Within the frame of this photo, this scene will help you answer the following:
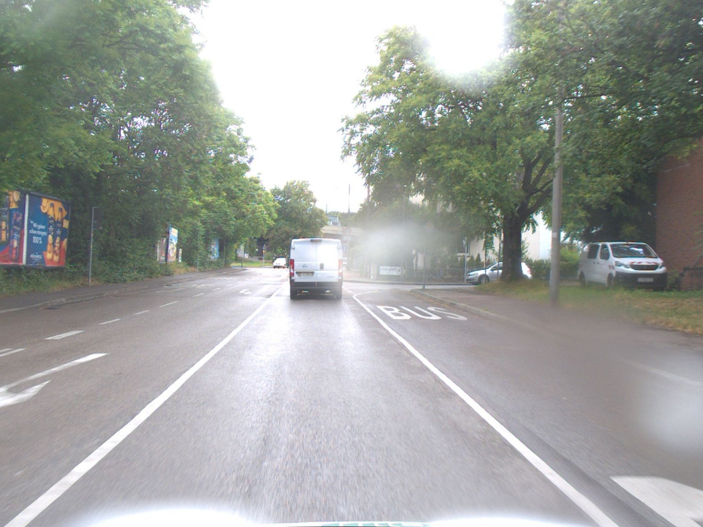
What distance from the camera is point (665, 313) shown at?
16813mm

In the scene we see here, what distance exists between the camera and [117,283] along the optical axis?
33.0m

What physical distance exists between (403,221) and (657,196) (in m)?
21.3

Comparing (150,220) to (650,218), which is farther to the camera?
(150,220)

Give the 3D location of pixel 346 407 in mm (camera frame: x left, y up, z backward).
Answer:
(49, -1434, -7434)

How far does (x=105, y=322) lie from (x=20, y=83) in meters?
6.46

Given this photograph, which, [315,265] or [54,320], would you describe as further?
[315,265]

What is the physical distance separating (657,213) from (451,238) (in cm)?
917

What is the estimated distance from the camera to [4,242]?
2149 cm

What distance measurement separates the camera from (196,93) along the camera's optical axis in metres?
17.2

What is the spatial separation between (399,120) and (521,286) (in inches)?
357

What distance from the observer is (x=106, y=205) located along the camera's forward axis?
109ft

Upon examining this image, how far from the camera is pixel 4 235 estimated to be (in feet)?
80.2

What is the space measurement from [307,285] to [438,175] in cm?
861

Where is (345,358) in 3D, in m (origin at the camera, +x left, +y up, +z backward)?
(0.09, -1.41, -11.06)

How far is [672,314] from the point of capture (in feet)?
53.7

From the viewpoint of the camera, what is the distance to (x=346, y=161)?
36364mm

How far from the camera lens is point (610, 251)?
26.5 metres

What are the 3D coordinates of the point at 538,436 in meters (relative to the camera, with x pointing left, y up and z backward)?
(-1.68, -1.48, -6.41)

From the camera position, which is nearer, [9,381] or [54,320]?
[9,381]

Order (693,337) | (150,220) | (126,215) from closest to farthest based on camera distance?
(693,337) → (126,215) → (150,220)

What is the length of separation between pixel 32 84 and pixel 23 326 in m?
6.36

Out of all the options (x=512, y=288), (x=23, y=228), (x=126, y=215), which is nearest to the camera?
(x=23, y=228)
